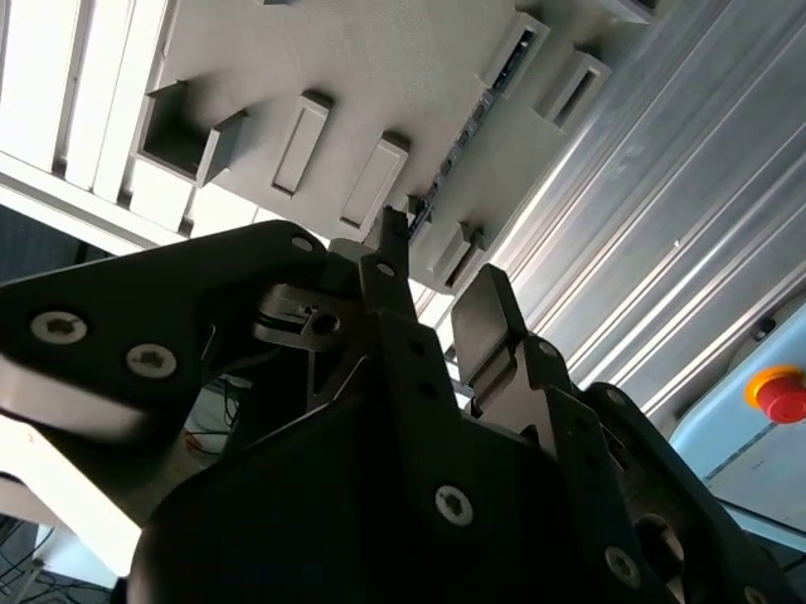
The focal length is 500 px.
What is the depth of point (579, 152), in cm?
28.2
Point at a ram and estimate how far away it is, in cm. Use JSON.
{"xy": [466, 132], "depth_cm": 27.0}
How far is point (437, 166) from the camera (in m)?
0.28
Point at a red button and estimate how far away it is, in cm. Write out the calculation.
Position in the image: (783, 397)
Edges: (774, 366), (774, 422)
Size in the image = 422 − 366 = 56 px
Real size ≈ 3.4 cm
Distance from the camera = focal length × real size / size in the image = 500 × 3.4 / 56 = 30.4 cm
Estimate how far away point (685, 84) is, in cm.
26.1
